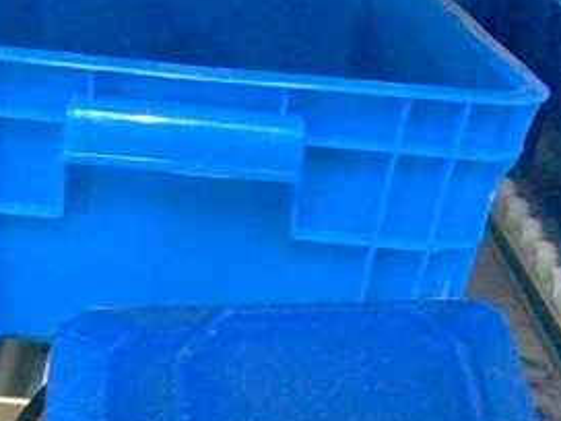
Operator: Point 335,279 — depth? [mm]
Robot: 411 millimetres.
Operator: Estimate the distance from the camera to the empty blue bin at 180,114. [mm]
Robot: 353 millimetres.
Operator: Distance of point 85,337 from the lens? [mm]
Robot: 75 millimetres.
